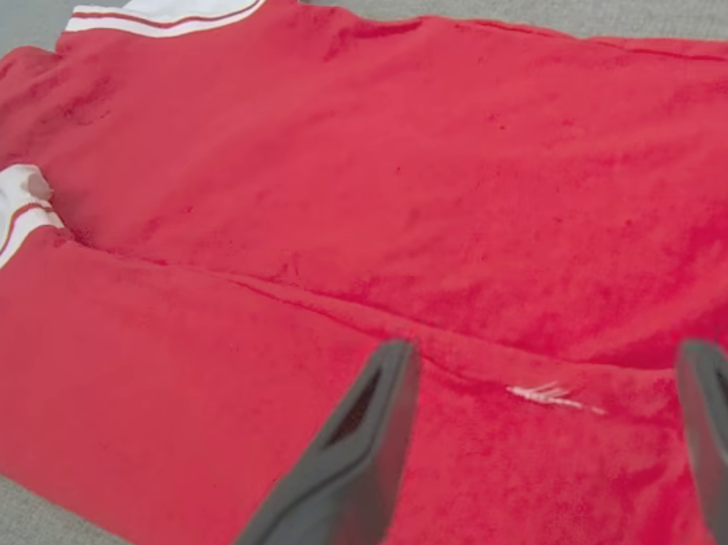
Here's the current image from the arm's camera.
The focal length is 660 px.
Can you tell how far the spot at pixel [205, 430] is from the camera? Give it in cm. No need to be exact. Approximately 22 centimetres.
Can you tell how far the spot at pixel [591, 281] is from the camera? Give it in cm. No need to be exact. Approximately 19 centimetres.
Can you tell how far the spot at pixel [148, 147] is from the camera? Give it in cm. No need to be exact. Approximately 33 centimetres.
Can you tell how far the spot at pixel [176, 269] is from the camera? Give it in cm. No need to be exact. Approximately 26 centimetres.
